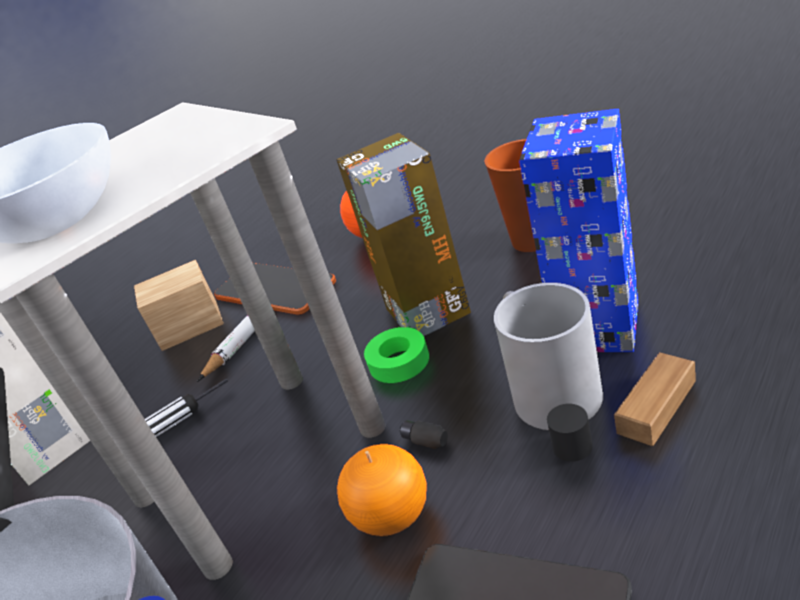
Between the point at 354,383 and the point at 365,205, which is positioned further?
the point at 365,205

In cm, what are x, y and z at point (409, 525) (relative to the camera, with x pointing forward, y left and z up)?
(56.2, -0.7, -16.9)

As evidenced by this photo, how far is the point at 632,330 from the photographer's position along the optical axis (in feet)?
2.175

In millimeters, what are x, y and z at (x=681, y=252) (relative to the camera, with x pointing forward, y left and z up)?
(768, -288, 49)

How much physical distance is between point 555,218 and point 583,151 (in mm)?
63

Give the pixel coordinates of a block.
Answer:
(655,398)

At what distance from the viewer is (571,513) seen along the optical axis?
54.9cm

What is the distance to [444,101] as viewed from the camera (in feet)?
4.216

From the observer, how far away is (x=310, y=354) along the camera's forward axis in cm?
79.2

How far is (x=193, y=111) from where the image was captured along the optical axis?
593 millimetres

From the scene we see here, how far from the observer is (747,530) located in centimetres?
50.2

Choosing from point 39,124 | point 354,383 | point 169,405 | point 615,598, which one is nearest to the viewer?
point 615,598

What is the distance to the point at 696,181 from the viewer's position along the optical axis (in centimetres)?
87.0

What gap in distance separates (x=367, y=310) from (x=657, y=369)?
33.4 centimetres

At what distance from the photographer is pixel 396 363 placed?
71.2 cm

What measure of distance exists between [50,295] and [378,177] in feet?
1.025

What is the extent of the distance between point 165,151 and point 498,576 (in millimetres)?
377
